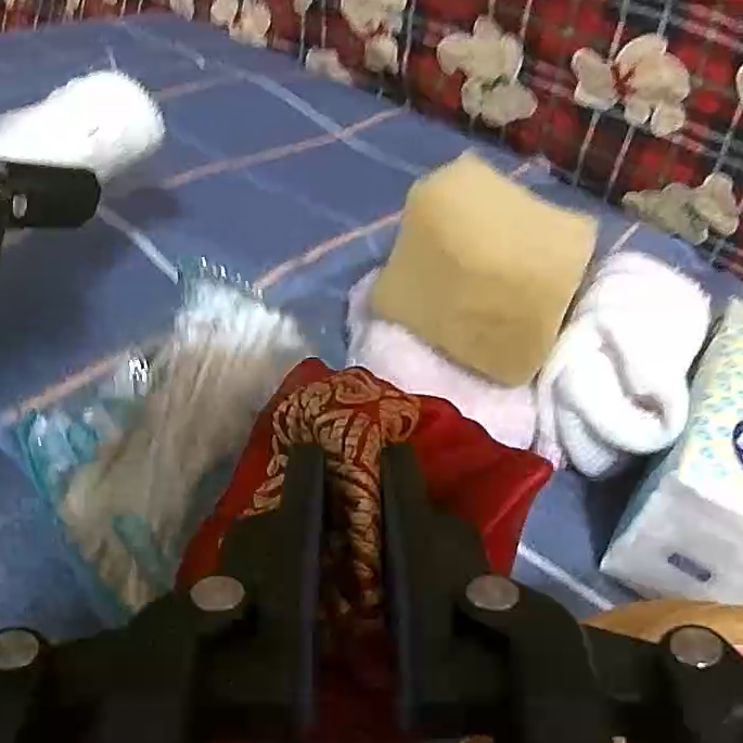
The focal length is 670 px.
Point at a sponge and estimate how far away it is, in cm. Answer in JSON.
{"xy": [484, 270], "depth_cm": 18.3}
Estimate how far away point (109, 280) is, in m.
0.242
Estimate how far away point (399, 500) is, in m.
0.098
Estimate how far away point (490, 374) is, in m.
0.195
